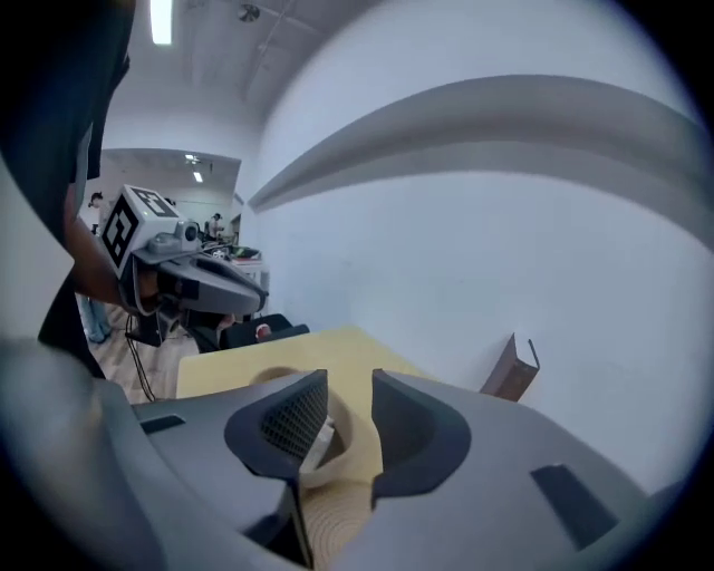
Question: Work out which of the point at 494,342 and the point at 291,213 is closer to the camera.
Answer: The point at 494,342.

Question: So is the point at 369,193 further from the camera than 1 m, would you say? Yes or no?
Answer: No.

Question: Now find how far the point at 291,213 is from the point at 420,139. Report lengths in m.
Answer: Approx. 0.966 m.

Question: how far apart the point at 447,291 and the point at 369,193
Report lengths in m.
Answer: Approx. 0.463 m.

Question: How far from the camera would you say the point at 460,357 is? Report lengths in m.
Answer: Approx. 0.399 m.

